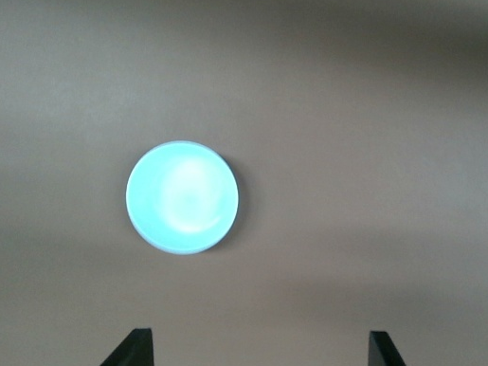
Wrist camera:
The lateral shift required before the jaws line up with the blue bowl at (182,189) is 0.110 m left.
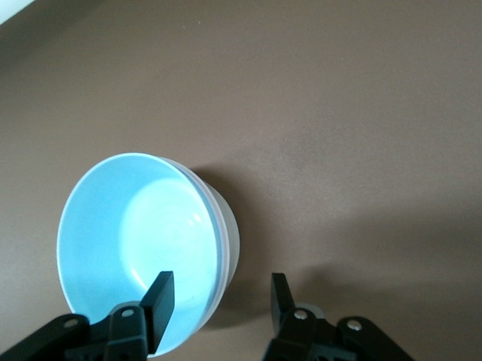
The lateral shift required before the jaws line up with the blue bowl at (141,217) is 0.067 m left.
